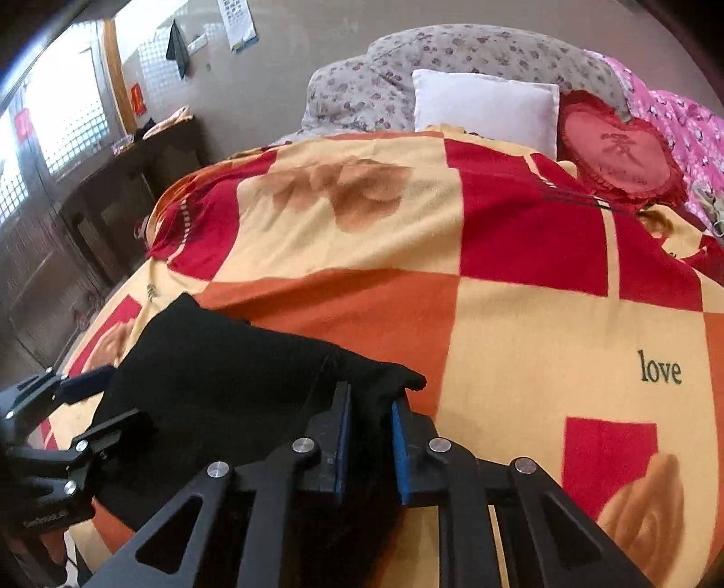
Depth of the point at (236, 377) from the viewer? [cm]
13.2 cm
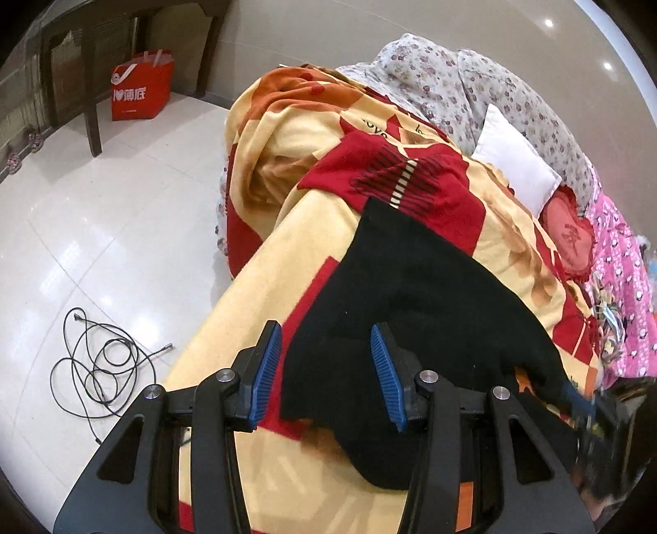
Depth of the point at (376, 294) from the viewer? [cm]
21.3 cm
